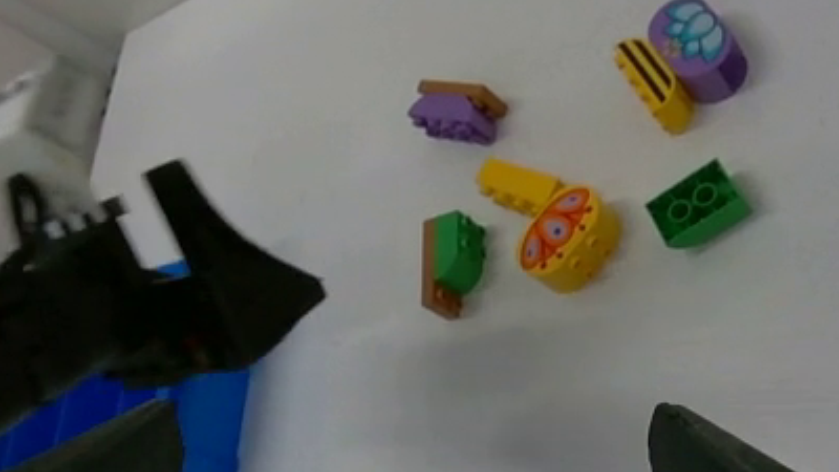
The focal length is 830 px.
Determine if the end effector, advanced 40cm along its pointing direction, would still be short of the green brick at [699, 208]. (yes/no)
no
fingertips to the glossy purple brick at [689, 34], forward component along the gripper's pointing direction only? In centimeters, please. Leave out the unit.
35.7
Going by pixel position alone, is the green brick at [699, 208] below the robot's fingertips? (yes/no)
no
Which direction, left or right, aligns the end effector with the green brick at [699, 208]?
right
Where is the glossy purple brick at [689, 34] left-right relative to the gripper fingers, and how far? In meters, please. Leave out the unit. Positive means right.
0.147
